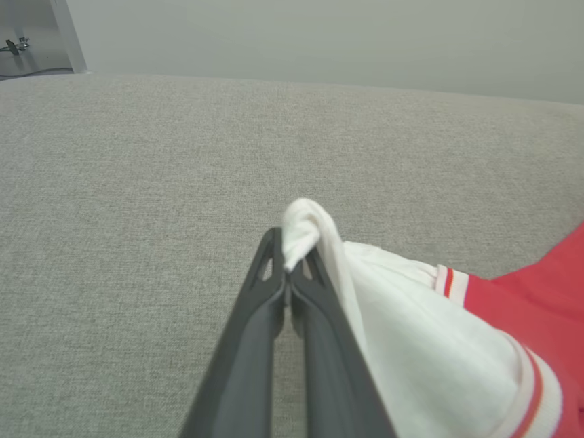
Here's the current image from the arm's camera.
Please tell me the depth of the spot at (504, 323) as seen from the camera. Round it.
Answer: about 17 cm
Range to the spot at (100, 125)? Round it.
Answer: about 27 cm
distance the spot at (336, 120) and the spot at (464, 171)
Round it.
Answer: about 12 cm
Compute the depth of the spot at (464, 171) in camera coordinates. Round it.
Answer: about 28 cm
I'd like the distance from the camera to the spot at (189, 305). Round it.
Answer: about 17 cm
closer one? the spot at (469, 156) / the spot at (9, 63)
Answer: the spot at (469, 156)
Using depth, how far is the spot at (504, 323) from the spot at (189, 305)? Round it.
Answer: about 16 cm
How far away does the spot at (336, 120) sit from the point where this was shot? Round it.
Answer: about 31 cm
